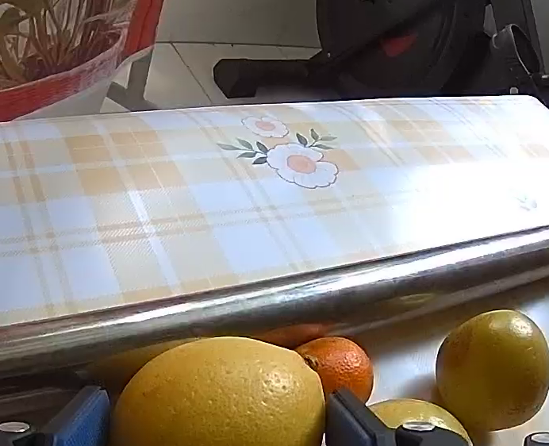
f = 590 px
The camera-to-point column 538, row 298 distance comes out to 29.3 centimetres.
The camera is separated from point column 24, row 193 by 24.0 centimetres.
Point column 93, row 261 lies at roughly 22.4 centimetres from the camera.
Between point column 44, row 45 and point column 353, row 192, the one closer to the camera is point column 353, row 192.
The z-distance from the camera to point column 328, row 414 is 13.8 centimetres.
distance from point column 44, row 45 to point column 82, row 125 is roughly 46.4 centimetres
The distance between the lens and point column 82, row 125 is 29.0 centimetres.
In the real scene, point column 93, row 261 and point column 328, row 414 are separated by 12.4 centimetres, point to point.
